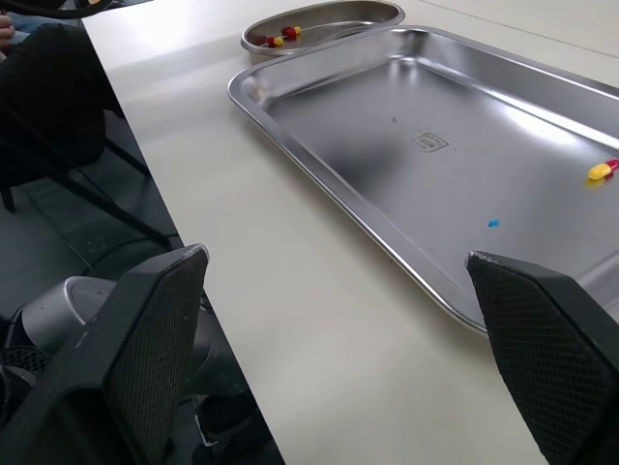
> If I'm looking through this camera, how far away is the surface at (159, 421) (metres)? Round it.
Maybe 0.07 metres.
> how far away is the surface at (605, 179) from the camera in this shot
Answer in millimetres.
Its depth is about 224 millimetres.
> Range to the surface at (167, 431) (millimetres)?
Depth: 73 millimetres.
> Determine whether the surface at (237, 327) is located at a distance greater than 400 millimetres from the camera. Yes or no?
no
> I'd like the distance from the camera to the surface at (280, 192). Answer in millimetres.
248 millimetres or so.
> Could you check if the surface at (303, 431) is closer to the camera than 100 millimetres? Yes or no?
no
